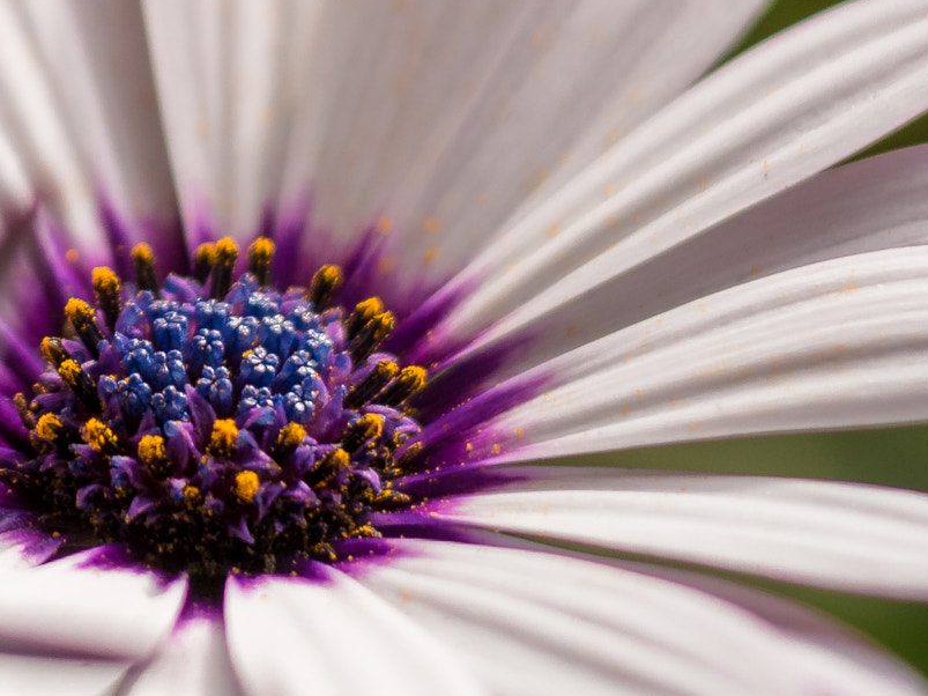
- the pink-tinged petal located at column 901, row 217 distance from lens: 12.9 centimetres
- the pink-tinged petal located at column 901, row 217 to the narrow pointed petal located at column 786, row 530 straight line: 1.7 centimetres
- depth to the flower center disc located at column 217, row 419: 14.1 centimetres
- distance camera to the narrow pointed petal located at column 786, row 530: 11.6 centimetres
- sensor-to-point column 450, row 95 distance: 14.6 centimetres
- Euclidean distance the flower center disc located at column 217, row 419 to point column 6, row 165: 1.3 centimetres
